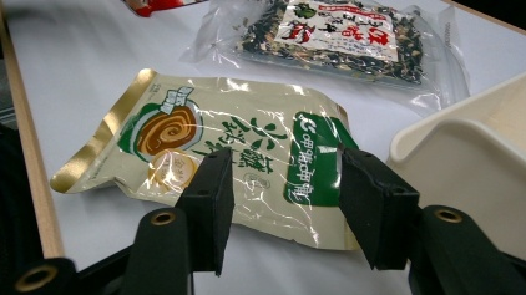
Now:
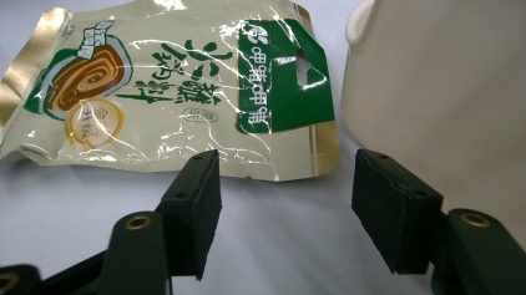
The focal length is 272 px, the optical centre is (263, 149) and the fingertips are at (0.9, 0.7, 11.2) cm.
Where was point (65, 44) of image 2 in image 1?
[152, 99]
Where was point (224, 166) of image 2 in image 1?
[274, 228]
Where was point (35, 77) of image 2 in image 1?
[127, 122]
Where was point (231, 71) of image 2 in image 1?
[284, 149]
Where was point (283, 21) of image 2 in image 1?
[329, 118]
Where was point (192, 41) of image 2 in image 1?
[256, 120]
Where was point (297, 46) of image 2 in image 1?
[338, 141]
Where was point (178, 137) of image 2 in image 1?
[238, 196]
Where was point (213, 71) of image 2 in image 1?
[269, 146]
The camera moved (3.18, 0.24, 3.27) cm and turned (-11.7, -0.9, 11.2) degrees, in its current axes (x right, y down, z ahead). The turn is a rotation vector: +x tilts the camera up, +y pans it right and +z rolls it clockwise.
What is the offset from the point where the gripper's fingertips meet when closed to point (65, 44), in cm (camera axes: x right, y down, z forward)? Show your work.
Match in image 1: (152, 99)
Lens distortion: small
Without the rotation = (152, 99) rotated by (11.7, 0.9, -11.2) degrees = (138, 63)
Parallax in x = 138 - 65 = 73 px
Pixels from centre = 138 - 263 = -125 px
Depth = (focal length * move right - pixels from centre * move ahead) / parallax = (272 * 3.18 - (-125) * 3.27) / 73 = (864.96 - (-408.75)) / 73 = 1273.71 / 73 = 17.4 cm
Right of the camera: about -12.8 cm
Down from the camera: about -6.8 cm
Offset = (right, down, depth) - fingertips = (-12.8, -6.8, 17.4) - (0.9, 0.7, 11.2) = (-13.7, -7.5, 6.2) cm
Would closing now pinch that exact spot? no
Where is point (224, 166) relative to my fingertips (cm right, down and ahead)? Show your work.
Match in image 1: (274, 228)
Lens distortion: small
Without the rotation = (274, 228) rotated by (11.7, 0.9, -11.2) degrees = (287, 167)
Parallax in x = 287 - 224 = 63 px
Pixels from centre = 287 - 263 = 24 px
Depth = (focal length * move right - pixels from centre * move ahead) / parallax = (272 * 3.18 - 24 * 3.27) / 63 = (864.96 - 78.48) / 63 = 786.48 / 63 = 12.5 cm
Right of the camera = (x - centre x) * depth / focal length = (224 - 263) * 12.5 / 272 = -1.8 cm
Down from the camera = (y - centre y) * depth / focal length = (166 - 149) * 12.5 / 272 = 0.8 cm
Offset = (right, down, depth) - fingertips = (-1.8, 0.8, 12.5) - (0.9, 0.7, 11.2) = (-2.7, 0.1, 1.3) cm
Would closing now pinch that exact spot? maybe
